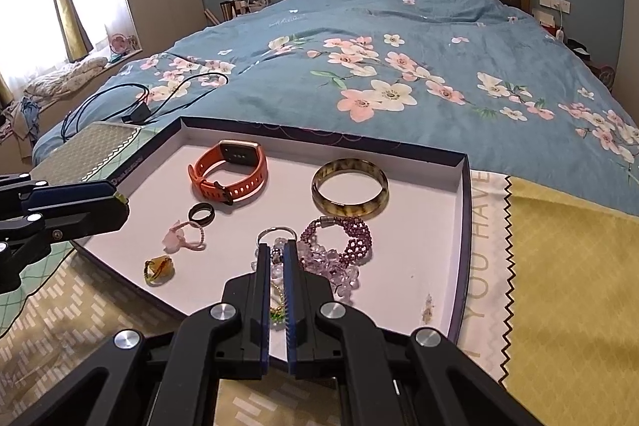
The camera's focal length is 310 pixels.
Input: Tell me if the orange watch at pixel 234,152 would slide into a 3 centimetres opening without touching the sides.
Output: no
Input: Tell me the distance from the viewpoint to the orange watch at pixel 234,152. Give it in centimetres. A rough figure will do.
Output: 29
